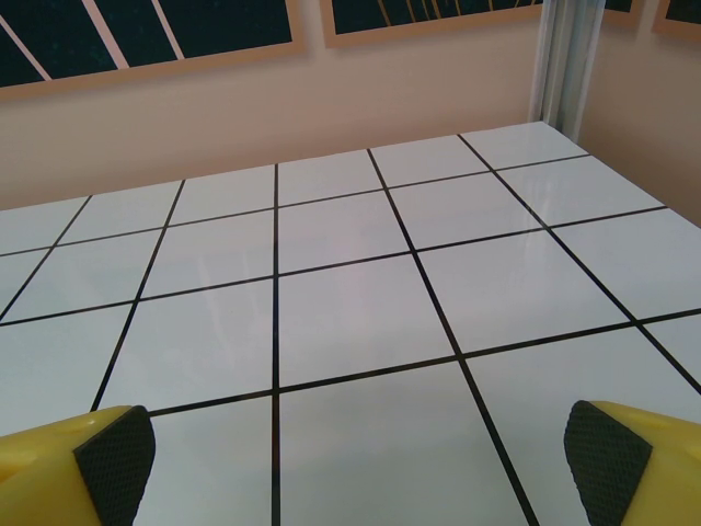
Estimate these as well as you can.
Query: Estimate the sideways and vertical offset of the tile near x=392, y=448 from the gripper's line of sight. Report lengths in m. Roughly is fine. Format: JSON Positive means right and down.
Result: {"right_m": 0.02, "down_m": 0.09}
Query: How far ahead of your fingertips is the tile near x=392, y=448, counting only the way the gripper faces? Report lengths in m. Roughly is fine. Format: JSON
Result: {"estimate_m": 0.07}
